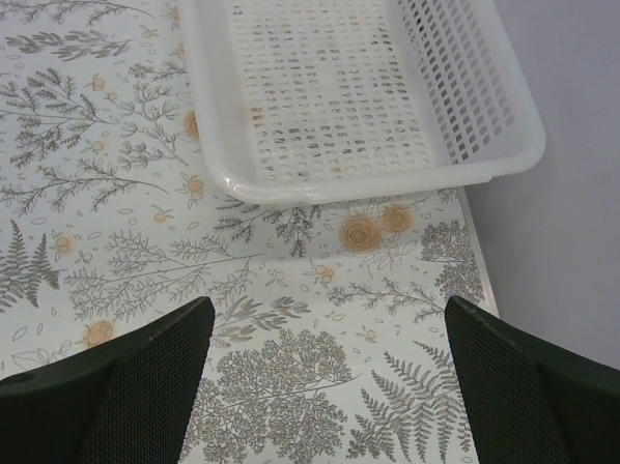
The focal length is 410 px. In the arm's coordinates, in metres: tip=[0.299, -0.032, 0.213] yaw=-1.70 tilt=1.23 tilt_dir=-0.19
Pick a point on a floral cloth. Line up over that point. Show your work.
Floral cloth: pixel (330, 396)
Where the gripper would land: (288, 359)
Offset right in the picture ≈ 0.035 m
Offset up in the picture ≈ -0.030 m
Picture right, in the arm's axes = (cos(yaw), sin(yaw)) = (cos(-1.70), sin(-1.70)) = (-0.129, -0.992)
Picture up, in the arm's axes = (-sin(yaw), cos(yaw)) = (0.992, -0.129)
Move = offset right × picture right + offset up × picture up = 0.035 × (-0.129, -0.992) + (-0.030) × (0.992, -0.129) = (-0.034, -0.031) m
New position = tip + move = (0.299, -0.032) + (-0.034, -0.031) = (0.265, -0.063) m
Length of the move = √((-0.034)² + (-0.031)²) = 0.046 m
Lined up before the move (within 0.02 m)? 0.046 ≥ 0.02, so no
